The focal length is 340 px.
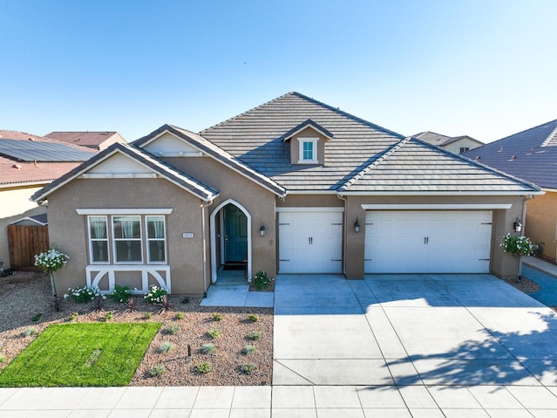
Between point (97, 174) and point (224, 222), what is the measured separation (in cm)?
493

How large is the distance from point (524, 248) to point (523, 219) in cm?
108

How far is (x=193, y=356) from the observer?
725 centimetres

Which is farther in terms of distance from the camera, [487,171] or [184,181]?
[487,171]

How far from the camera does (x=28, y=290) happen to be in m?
11.1

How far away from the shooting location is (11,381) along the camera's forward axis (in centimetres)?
649

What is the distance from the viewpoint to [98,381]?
6.48 m

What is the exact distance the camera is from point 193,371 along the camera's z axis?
6.75 m

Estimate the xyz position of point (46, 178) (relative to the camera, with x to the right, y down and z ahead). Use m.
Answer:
(-10.64, -1.40, 15.56)

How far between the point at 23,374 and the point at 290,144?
33.7ft

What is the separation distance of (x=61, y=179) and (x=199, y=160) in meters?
3.98

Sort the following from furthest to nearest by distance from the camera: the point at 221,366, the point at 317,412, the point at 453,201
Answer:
the point at 453,201, the point at 221,366, the point at 317,412

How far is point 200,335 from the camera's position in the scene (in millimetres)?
8139

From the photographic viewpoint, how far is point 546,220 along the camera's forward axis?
14.3 m

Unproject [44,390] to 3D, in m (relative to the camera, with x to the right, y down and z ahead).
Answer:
(-4.36, 3.37, 6.30)

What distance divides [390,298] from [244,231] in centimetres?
607

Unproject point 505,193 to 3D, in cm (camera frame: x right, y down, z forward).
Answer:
(757, -53, 1135)

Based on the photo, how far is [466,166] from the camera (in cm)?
1246

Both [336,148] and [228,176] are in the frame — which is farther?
[336,148]

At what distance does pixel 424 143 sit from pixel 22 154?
19.7 m

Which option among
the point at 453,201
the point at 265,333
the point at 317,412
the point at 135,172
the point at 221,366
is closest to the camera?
the point at 317,412

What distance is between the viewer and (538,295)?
35.0ft

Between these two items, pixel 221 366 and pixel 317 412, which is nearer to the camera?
pixel 317 412
